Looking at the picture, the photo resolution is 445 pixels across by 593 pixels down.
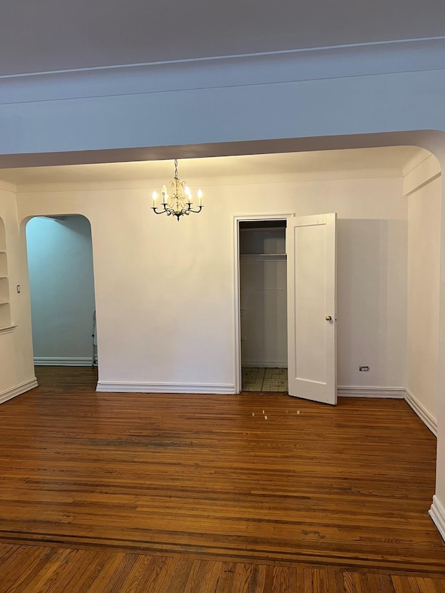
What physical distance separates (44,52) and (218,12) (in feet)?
3.25

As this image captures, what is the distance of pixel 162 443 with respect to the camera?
12.3 feet

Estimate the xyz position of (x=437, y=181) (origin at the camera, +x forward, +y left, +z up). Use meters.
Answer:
(3.68, -1.97, 1.05)

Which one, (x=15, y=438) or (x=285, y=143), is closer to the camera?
(x=285, y=143)

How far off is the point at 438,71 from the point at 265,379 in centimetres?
435

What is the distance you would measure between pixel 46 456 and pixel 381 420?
3.25m

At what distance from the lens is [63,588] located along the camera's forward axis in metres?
2.08

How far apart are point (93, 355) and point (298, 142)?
5.41 m

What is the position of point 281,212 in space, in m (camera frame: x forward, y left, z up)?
(4.87, -0.71, 1.02)

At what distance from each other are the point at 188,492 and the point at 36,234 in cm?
542

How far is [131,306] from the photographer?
524cm

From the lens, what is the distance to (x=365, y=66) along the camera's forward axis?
2.20 m

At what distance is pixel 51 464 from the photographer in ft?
11.1

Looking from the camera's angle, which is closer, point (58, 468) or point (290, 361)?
point (58, 468)

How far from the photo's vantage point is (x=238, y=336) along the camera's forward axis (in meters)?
5.10

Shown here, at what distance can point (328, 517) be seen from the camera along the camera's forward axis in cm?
259

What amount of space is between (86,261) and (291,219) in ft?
12.0

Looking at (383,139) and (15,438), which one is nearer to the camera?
(383,139)

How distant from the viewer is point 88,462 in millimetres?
3411

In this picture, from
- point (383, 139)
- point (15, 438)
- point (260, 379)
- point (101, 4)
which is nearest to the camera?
point (101, 4)

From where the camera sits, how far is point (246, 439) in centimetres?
377

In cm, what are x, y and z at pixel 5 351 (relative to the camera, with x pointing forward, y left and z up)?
(504, 272, -69)

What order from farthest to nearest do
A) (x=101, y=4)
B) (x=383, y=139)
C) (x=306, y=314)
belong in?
1. (x=306, y=314)
2. (x=383, y=139)
3. (x=101, y=4)
